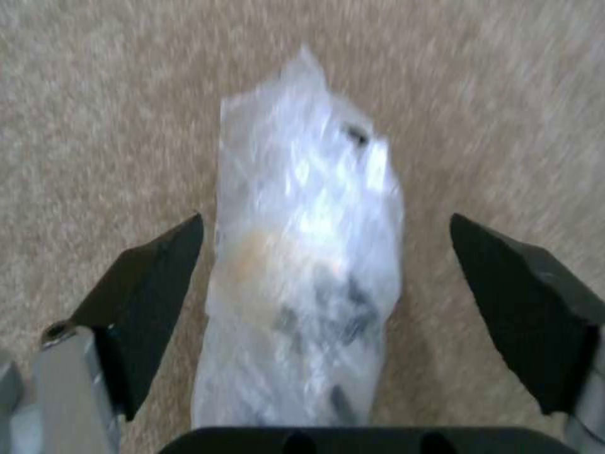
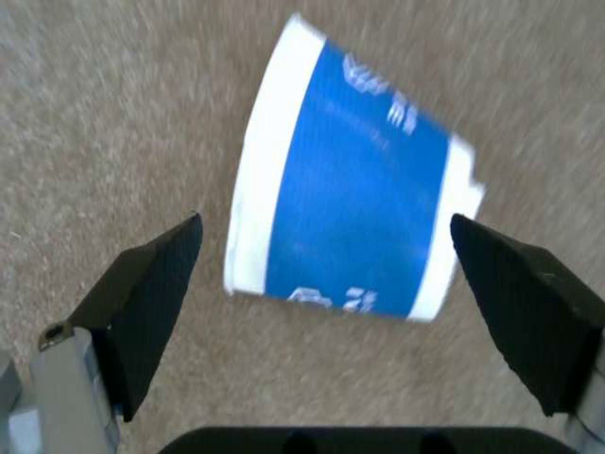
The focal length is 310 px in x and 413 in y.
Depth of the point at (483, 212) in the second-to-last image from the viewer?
Around 11.0 inches.
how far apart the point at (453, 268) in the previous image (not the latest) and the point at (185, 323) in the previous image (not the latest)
Around 9.0 inches.
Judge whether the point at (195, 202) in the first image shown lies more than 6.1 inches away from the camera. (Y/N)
Y.
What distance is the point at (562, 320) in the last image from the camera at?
Around 3.0 inches.
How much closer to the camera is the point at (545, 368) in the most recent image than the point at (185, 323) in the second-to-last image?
6.4 inches.
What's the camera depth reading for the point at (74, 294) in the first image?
Around 9.9 inches.
